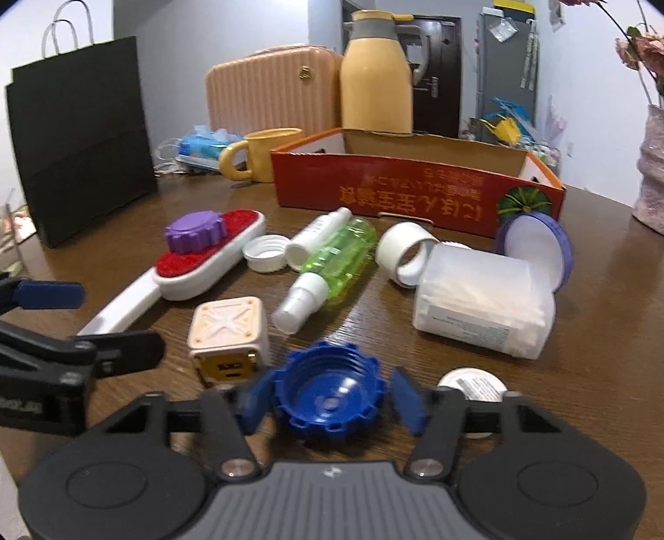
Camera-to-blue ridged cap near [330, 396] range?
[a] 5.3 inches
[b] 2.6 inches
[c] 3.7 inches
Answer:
a
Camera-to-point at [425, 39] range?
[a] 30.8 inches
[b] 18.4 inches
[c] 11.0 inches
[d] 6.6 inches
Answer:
b
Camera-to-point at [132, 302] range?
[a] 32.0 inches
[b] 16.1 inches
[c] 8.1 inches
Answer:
c
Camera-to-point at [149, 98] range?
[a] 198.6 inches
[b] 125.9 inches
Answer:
b
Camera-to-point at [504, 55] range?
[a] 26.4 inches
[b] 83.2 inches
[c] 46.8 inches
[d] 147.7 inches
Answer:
b
